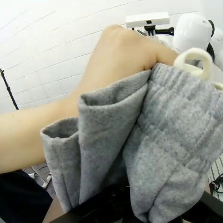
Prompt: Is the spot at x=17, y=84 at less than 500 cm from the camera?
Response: yes

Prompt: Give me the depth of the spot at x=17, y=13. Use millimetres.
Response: 1616 mm

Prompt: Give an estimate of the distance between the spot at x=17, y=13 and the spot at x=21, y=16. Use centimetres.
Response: 9.3 cm

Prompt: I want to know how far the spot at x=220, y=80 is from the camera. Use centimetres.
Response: 153.9 cm

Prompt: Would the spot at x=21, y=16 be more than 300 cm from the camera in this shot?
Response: no

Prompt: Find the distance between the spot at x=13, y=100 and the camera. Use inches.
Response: 64.8 in

